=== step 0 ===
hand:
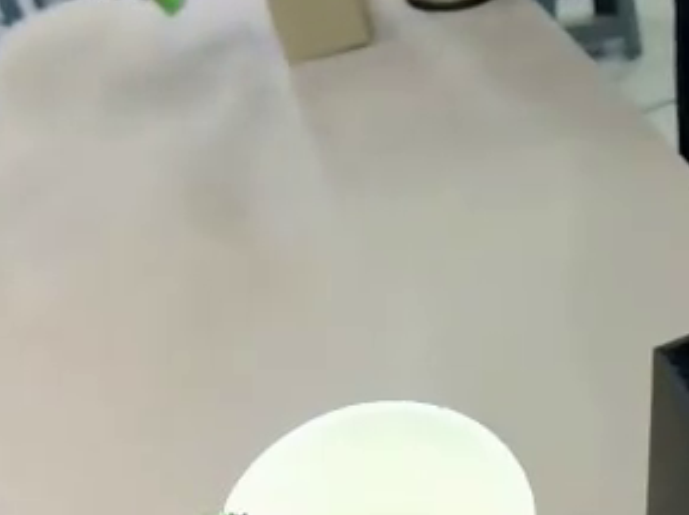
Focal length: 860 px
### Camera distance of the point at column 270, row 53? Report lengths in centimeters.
That's 84 cm.

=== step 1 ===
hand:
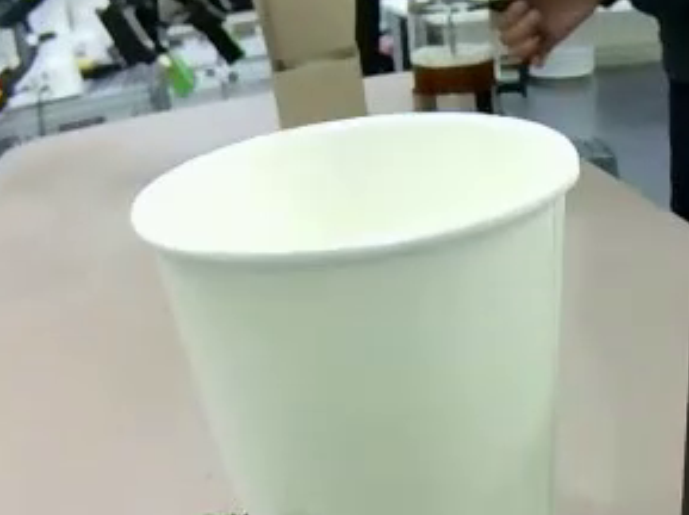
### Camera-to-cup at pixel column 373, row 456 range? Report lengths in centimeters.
The cup at pixel column 373, row 456 sits about 15 cm away.

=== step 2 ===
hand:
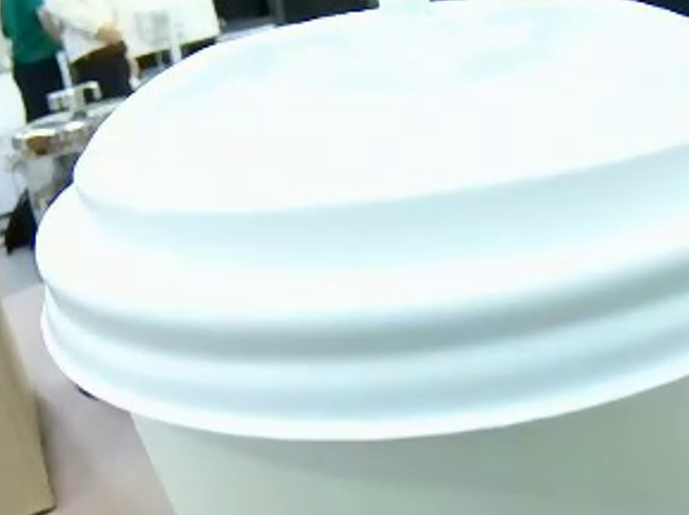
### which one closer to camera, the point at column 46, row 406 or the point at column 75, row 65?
Should be the point at column 46, row 406.

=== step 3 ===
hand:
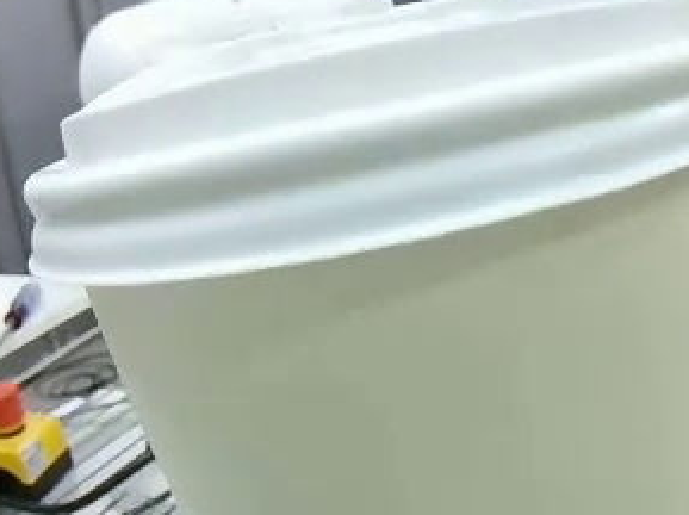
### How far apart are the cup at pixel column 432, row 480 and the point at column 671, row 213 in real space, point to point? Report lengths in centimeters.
3 cm or so.

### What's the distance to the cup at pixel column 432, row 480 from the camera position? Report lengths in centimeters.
It's roughly 7 cm from the lens.

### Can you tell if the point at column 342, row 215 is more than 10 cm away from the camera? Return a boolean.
false

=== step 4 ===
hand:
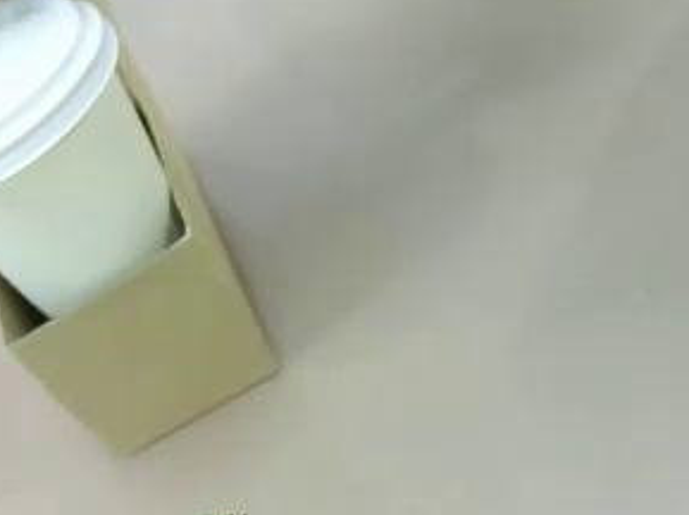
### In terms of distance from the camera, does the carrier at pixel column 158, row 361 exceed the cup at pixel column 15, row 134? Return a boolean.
true

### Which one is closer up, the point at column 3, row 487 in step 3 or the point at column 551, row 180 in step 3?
The point at column 551, row 180 in step 3, it seems.

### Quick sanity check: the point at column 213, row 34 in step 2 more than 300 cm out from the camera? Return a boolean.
true

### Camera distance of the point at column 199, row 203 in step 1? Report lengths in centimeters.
Around 18 cm.

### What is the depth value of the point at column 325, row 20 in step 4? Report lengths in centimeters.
That's 53 cm.

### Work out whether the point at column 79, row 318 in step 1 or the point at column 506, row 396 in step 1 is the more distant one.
Looks like the point at column 79, row 318 in step 1.

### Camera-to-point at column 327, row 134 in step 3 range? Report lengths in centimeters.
Roughly 7 cm.

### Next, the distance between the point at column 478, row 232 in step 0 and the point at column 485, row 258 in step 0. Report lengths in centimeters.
Looks like 3 cm.

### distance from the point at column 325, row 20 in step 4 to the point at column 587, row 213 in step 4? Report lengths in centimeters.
I get 23 cm.

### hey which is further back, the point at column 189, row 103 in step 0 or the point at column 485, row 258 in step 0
Probably the point at column 189, row 103 in step 0.

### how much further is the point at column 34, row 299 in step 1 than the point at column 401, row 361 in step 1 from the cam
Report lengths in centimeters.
By about 45 cm.

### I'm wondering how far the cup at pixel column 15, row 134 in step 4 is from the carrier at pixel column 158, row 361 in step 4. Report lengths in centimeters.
roughly 12 cm

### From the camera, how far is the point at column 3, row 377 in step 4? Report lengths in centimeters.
Close to 42 cm.

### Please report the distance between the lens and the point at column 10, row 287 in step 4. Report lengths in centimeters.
34 cm or so.

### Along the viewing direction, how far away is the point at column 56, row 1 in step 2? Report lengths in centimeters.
Approximately 394 cm.

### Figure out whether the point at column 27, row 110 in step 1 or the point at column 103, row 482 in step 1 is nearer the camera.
The point at column 103, row 482 in step 1 is closer.

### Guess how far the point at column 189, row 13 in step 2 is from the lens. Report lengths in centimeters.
Somewhere near 509 cm.

